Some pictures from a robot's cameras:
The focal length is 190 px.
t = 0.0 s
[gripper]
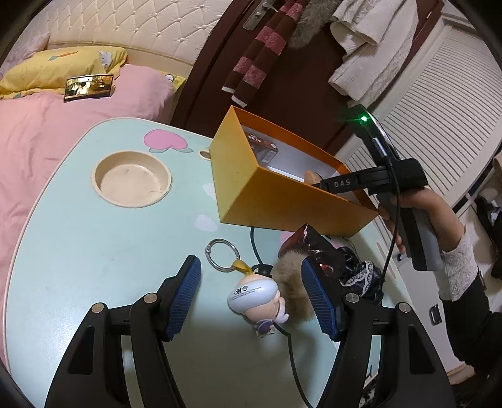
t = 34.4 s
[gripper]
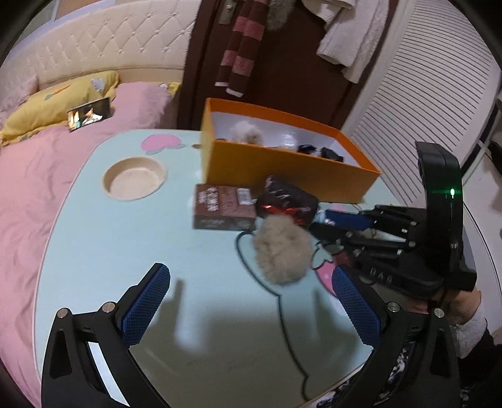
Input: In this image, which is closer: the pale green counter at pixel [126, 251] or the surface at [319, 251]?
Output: pale green counter at pixel [126, 251]
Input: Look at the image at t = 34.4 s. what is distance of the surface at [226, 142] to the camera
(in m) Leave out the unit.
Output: 0.155
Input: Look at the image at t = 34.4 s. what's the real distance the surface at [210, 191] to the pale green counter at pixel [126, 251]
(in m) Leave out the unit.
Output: 0.094
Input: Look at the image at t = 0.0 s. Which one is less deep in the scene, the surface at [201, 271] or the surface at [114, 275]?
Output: surface at [114, 275]
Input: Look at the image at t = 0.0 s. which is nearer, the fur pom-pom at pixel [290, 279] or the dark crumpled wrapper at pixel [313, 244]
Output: fur pom-pom
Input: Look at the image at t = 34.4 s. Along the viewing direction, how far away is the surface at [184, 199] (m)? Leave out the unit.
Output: 0.188
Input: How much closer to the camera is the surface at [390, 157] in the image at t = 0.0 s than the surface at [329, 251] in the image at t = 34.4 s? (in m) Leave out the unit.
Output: 0.042
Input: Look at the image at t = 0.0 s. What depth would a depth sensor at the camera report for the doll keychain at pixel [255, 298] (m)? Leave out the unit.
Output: 0.108
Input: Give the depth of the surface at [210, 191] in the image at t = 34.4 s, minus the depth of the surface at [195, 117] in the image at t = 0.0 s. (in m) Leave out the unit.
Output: -0.595
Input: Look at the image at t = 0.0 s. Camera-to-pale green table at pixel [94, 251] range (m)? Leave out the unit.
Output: 0.096
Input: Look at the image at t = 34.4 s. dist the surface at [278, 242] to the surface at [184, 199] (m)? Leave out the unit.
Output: 0.105
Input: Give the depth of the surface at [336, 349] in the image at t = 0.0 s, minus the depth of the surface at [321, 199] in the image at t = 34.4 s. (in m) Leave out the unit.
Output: -0.110
